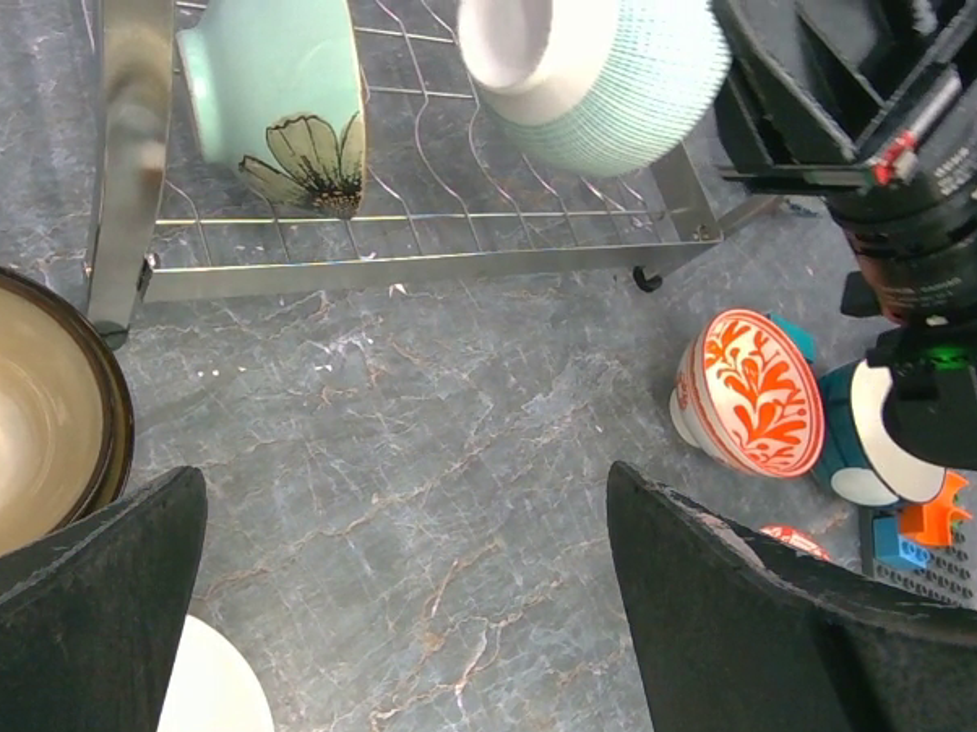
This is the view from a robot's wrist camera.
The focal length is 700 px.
Q1. lateral offset of the red-orange patterned bowl seen at column 747, row 398 from the gripper fingers? I need it in cm. Roughly is fine. Use signs: + is right.
A1. 24

Q2. Is the dish rack seen at column 469, row 215 to the gripper's left or to its right?
A2. right

Q3. Let me know the depth of the dish rack seen at column 469, row 215. I need it in cm. Roughly is fine.
A3. 46

Q4. If the end effector travels 17 cm straight along where it's pointed, does it stop short of the red-orange patterned bowl seen at column 747, row 398?
A4. Yes.

